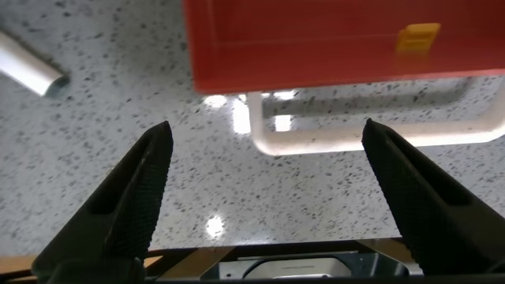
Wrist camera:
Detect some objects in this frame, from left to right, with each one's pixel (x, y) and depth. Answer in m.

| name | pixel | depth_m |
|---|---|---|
| white cylinder | [19, 64] | 0.129 |
| red plastic box | [236, 45] | 0.142 |
| yellow plastic block | [418, 37] | 0.109 |

